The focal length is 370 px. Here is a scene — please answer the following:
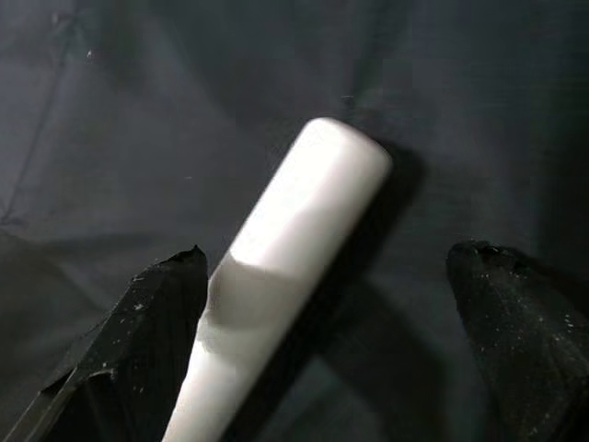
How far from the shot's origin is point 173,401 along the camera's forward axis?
0.262 feet

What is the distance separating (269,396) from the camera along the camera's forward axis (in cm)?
12.9

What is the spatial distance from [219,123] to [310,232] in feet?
0.197

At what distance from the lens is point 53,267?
0.168 m

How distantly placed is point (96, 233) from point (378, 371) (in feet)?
0.422

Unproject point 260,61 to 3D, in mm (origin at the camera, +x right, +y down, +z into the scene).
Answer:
(-12, -54, 130)

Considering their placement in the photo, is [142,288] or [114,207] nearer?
[142,288]

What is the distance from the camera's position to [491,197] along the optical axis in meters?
0.103

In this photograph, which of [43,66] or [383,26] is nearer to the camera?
[383,26]

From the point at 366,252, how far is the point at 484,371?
0.154 feet

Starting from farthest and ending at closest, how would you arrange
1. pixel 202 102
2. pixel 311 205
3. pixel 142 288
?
pixel 202 102, pixel 311 205, pixel 142 288

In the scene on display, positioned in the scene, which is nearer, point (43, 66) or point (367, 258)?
point (367, 258)

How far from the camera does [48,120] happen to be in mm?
178

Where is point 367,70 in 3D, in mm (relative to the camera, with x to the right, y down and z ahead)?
(23, -46, 117)

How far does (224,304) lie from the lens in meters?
0.105

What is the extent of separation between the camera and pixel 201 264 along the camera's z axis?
99 millimetres

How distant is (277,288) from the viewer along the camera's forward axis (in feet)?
0.339

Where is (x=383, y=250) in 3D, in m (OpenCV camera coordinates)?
(0.028, 0.011, 0.115)

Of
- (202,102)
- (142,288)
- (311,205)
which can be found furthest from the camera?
(202,102)

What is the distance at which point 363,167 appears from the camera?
10.1 cm

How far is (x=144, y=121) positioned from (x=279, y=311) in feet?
0.330

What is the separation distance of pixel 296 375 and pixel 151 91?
0.124m
